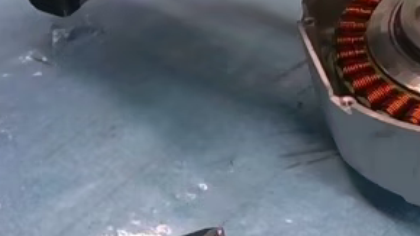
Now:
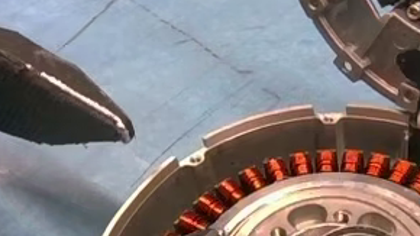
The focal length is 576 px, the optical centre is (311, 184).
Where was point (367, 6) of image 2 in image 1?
out of view
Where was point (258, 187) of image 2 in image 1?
out of view
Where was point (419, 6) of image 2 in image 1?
out of view
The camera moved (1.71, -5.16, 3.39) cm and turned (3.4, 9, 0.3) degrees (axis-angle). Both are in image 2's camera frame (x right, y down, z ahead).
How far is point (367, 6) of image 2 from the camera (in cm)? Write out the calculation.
In image 1: out of view, so can't triangulate
Depth ≈ 13.2 cm
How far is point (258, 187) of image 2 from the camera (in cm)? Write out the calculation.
In image 1: out of view, so can't triangulate
Depth ≈ 13.6 cm
